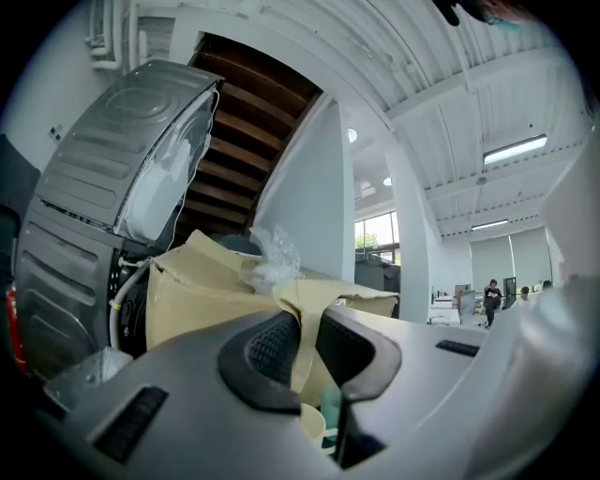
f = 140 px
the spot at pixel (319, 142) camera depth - 42.7 inches
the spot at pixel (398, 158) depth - 50.8 inches
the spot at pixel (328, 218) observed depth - 30.3 inches
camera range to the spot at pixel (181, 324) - 4.5 inches
